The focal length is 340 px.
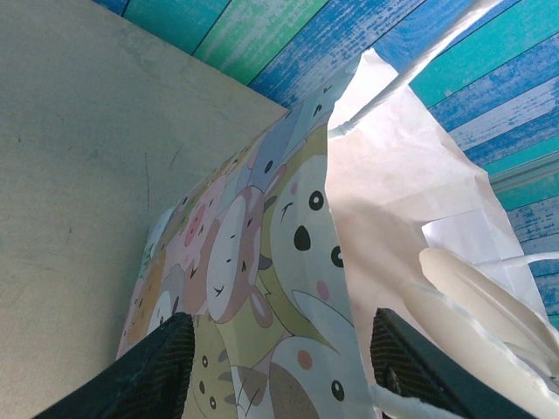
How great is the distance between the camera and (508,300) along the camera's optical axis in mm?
196

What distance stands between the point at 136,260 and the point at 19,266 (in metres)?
0.087

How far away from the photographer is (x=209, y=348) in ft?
0.413

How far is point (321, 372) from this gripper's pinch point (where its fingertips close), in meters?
0.017

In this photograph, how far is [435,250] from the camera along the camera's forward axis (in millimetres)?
228

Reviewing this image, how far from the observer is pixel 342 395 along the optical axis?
7.8 centimetres

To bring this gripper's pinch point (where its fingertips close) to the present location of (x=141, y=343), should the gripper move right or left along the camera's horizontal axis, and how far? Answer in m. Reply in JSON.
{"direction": "left", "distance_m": 0.031}

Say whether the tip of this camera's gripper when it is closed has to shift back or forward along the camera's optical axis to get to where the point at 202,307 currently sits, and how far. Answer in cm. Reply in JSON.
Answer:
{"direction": "forward", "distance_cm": 3.9}

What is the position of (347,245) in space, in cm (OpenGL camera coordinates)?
(5.3, -2.9, -27.3)

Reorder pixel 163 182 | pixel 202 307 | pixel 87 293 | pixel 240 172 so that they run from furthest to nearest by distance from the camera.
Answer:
1. pixel 163 182
2. pixel 87 293
3. pixel 240 172
4. pixel 202 307

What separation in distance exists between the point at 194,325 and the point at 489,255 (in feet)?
0.582

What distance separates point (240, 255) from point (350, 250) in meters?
0.169

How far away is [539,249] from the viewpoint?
74.1 cm

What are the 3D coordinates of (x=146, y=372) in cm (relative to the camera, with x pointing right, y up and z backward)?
(-2.6, -3.1, -6.5)

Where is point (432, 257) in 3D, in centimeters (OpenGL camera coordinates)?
(10.2, -3.2, -22.8)

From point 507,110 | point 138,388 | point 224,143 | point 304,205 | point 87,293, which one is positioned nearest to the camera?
point 138,388

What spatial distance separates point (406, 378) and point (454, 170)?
0.170 meters

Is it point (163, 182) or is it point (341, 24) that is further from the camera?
point (341, 24)

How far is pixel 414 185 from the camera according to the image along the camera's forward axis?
0.227 m

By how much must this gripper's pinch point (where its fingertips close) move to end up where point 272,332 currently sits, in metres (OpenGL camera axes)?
(-0.003, -0.002, -0.003)

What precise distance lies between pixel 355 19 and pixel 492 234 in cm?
35.7

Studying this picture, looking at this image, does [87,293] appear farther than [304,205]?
Yes

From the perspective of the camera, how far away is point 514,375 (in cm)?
17.3

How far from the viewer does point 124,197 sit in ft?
1.074

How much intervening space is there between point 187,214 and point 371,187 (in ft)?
0.413

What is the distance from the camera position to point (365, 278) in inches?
10.27
